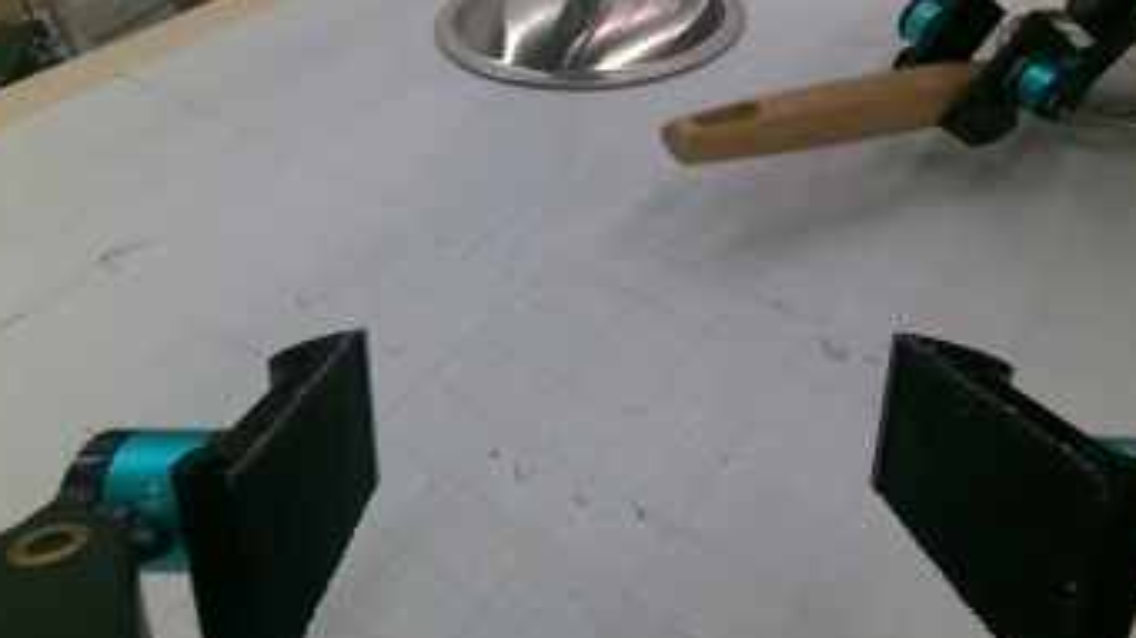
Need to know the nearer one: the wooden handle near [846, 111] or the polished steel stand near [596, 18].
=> the wooden handle
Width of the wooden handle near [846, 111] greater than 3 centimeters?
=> no
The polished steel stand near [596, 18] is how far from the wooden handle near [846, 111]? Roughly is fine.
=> 0.15 meters
